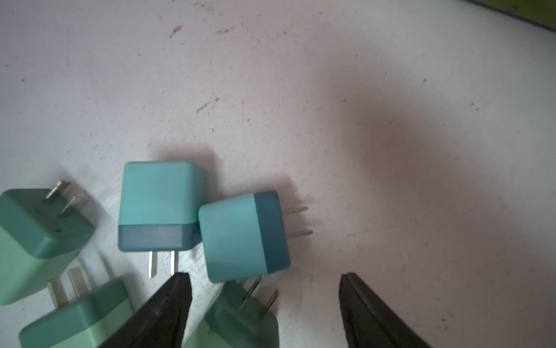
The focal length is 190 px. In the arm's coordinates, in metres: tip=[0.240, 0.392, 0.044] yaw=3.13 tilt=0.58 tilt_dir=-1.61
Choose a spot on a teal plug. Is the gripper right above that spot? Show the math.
Teal plug: at (243, 235)
Where the gripper would land: (271, 281)
Error right in the image ≈ -0.015 m
Error up in the image ≈ 0.022 m
Image right, in the arm's axes = (cos(yaw), sin(yaw)) = (cos(3.13), sin(3.13)) = (-1.000, 0.012)
Image up, in the arm's axes = (-sin(yaw), cos(yaw)) = (-0.012, -1.000)
Move = error right × image right + error up × image up = -0.015 × (-1.000, 0.012) + 0.022 × (-0.012, -1.000) = (0.015, -0.022) m
New position = tip + move = (0.240, 0.392) + (0.015, -0.022) = (0.255, 0.370) m
Length of the move = √(0.015² + (-0.022)²) = 0.027 m
Lined up (within 0.02 m)? 0.027 ≥ 0.02, so no
